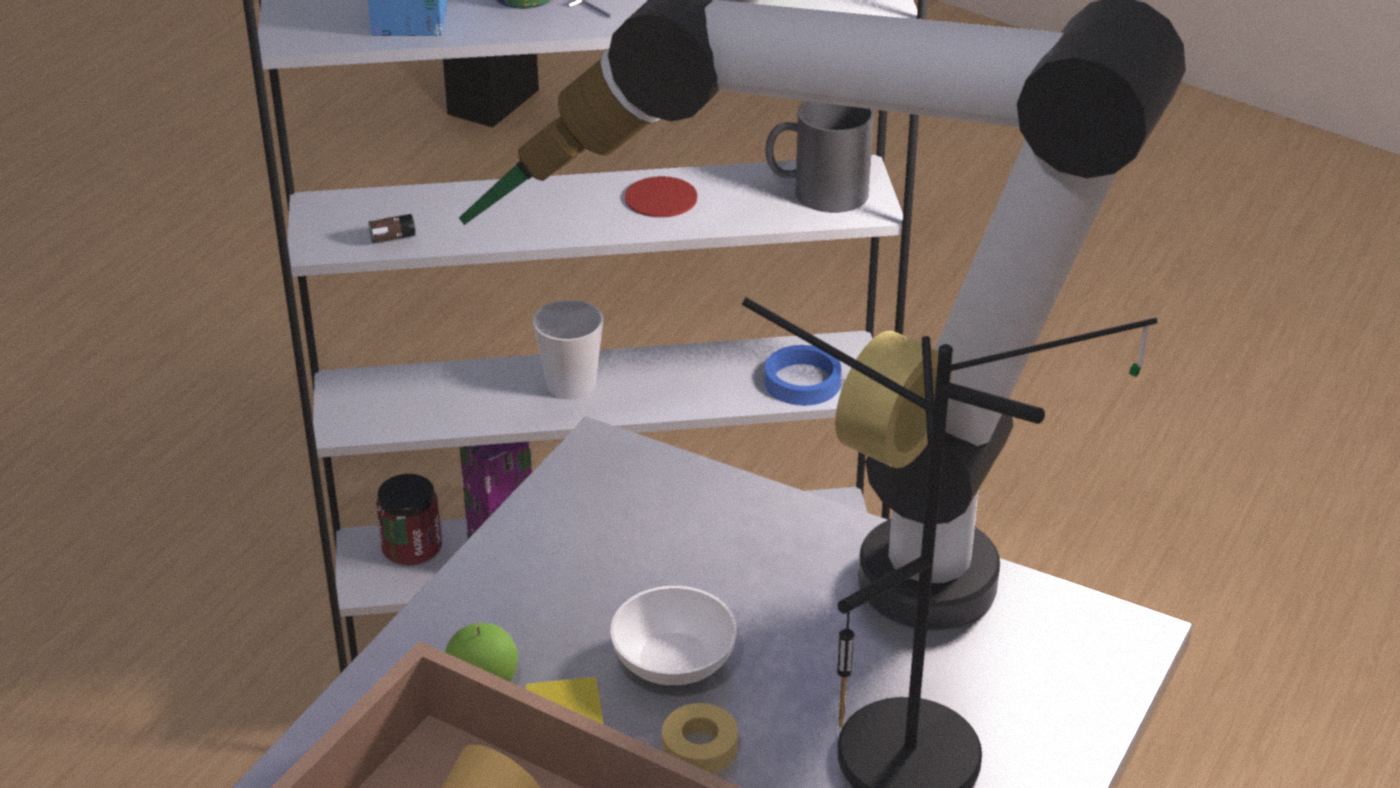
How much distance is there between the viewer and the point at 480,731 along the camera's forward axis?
5.990 ft

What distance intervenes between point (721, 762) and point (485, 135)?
256.0 cm

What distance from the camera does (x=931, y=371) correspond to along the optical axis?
1.668 m

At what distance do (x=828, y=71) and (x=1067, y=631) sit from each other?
58.4 cm

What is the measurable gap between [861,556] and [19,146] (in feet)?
8.905

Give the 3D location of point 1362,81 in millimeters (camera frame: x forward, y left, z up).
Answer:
(4100, -1296, 611)

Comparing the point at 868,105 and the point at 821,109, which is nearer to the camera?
the point at 868,105

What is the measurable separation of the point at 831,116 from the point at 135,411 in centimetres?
151.7

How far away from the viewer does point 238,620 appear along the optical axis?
3075 millimetres

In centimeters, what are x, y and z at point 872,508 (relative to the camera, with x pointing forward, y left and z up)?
(327.7, -27.0, -17.9)

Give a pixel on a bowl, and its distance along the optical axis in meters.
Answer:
[673, 634], 1.935 meters

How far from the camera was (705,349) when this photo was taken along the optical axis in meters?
2.691

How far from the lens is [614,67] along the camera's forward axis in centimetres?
182.9

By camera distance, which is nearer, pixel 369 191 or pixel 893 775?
pixel 893 775

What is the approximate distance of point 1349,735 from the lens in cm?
289.6

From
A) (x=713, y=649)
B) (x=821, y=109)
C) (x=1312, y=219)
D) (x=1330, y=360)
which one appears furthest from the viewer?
(x=1312, y=219)

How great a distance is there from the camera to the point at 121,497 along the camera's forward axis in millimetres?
3296

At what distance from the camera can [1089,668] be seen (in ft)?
6.253
